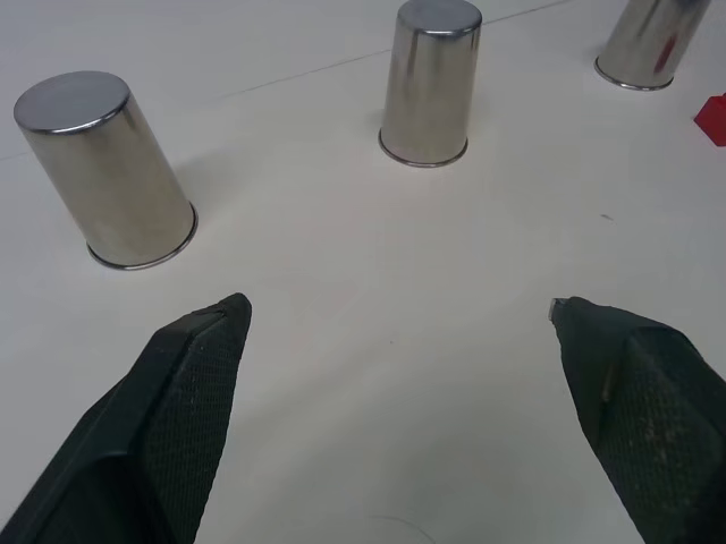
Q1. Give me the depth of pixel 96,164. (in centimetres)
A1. 19.2 centimetres.

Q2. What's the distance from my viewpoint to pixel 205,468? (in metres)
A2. 0.074 metres.

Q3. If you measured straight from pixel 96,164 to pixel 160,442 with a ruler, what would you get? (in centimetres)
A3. 17.3 centimetres.

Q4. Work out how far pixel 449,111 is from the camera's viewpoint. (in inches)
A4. 10.2 inches.

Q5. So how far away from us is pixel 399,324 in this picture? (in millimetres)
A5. 203 millimetres.

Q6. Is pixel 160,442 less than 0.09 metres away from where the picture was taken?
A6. Yes.

